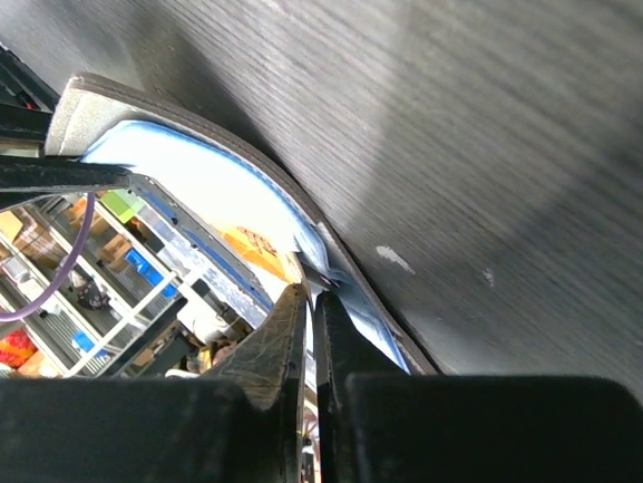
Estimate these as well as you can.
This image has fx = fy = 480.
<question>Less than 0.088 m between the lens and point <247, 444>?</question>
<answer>Yes</answer>
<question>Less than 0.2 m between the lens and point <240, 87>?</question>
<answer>Yes</answer>
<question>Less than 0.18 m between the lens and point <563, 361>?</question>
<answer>Yes</answer>
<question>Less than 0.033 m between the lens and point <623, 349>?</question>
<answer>No</answer>
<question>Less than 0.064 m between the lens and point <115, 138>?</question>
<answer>No</answer>
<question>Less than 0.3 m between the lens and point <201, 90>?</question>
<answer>Yes</answer>
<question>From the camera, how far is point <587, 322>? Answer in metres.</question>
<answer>0.065</answer>
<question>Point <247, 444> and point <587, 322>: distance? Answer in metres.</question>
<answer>0.050</answer>
